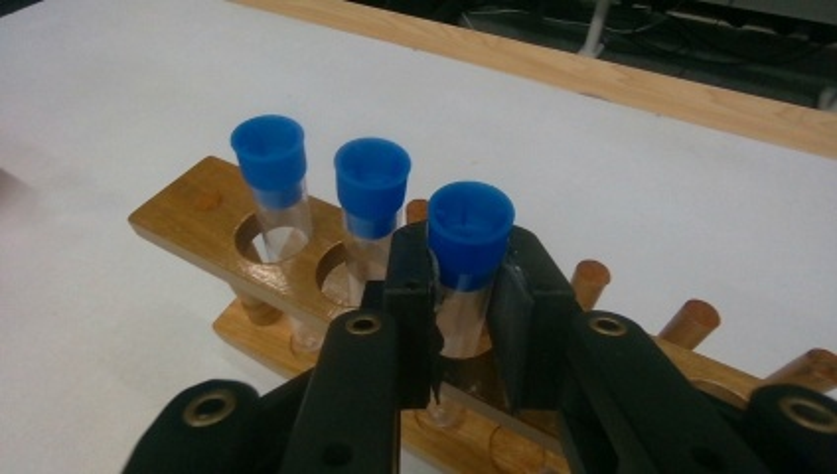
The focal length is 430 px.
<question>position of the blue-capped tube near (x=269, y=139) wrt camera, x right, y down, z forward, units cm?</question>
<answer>(-3.5, -2.3, 10.1)</answer>
